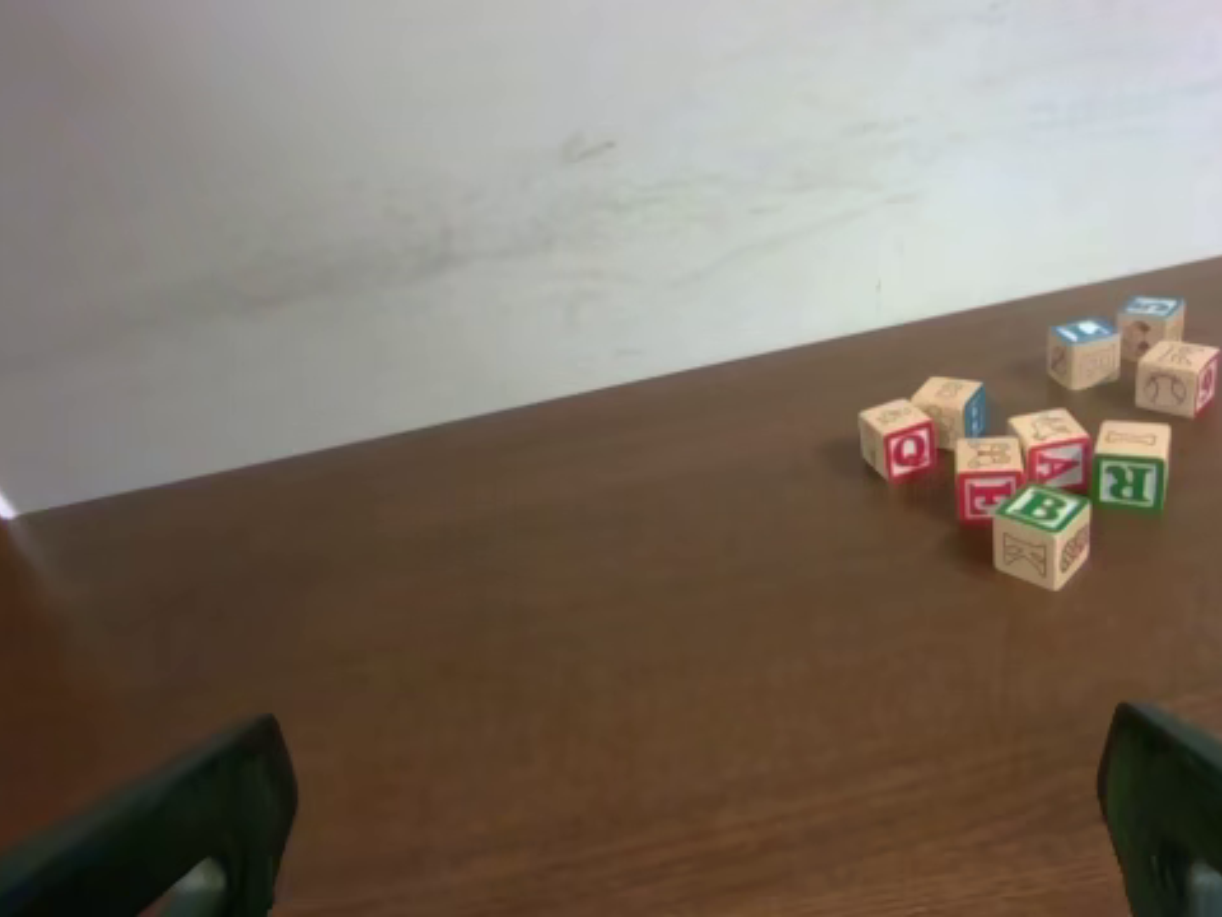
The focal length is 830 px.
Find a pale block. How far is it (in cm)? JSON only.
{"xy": [1042, 520], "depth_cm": 34.5}
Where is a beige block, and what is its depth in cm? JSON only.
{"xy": [1177, 370], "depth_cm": 43.2}
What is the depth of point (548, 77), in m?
0.521
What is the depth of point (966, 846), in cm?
26.1
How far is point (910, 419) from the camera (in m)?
0.437
